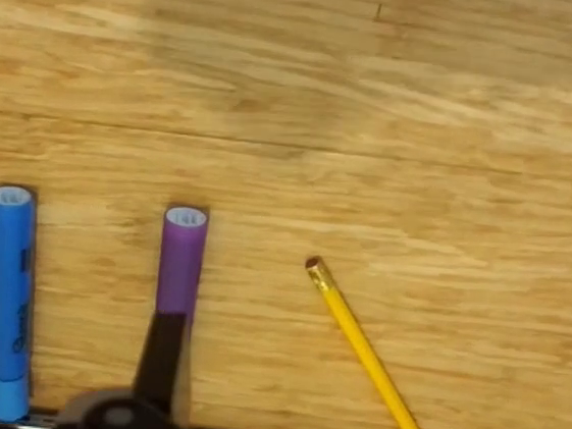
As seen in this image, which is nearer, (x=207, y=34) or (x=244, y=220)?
(x=207, y=34)

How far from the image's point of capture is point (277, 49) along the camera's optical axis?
0.283m

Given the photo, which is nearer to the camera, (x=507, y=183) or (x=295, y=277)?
(x=507, y=183)

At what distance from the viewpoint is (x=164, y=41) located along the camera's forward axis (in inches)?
11.11

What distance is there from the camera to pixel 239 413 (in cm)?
36.1

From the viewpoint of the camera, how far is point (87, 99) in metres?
0.292

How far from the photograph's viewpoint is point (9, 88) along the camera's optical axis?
0.954 feet

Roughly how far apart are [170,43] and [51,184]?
80 mm

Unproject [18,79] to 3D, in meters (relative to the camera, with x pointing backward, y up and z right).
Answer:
(-0.289, 0.052, -0.104)

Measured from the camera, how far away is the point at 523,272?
1.054 feet

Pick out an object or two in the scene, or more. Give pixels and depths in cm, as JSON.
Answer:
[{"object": "counter", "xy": [489, 213], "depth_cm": 31.0}, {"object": "purple marker", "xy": [182, 269], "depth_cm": 30.8}]

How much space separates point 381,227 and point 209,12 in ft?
0.364

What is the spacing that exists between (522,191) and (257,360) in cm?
13.9

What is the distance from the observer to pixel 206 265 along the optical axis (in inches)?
12.79

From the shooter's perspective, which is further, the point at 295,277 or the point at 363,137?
the point at 295,277

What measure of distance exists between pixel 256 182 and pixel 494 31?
10.6 centimetres

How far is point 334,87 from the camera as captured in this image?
289 millimetres

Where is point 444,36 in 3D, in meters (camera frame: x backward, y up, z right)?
(-0.280, 0.065, 0.057)
